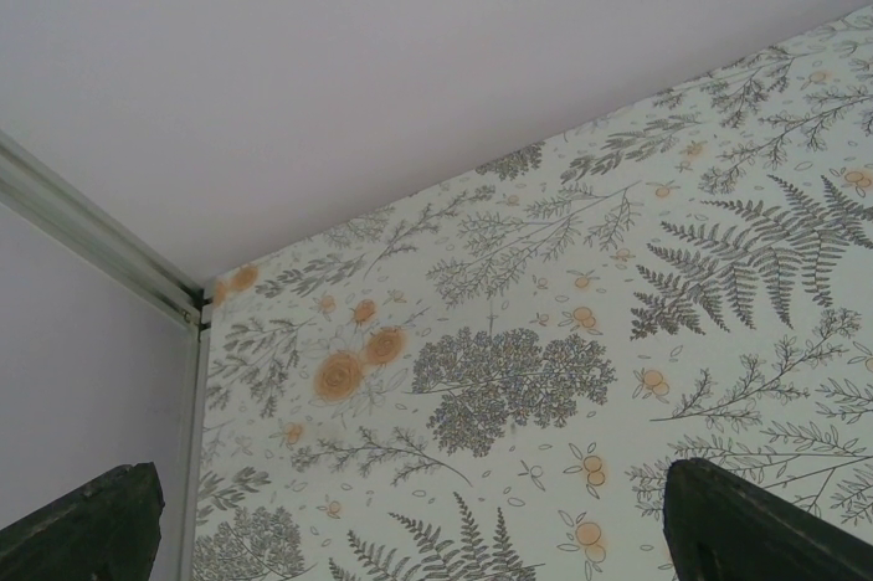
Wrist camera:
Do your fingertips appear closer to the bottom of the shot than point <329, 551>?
no

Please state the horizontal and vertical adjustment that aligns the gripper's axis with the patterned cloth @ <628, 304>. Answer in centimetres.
right 13.9 centimetres; down 7.6 centimetres

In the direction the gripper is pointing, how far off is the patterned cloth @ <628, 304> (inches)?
9.2 inches

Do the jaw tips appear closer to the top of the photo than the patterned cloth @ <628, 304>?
no

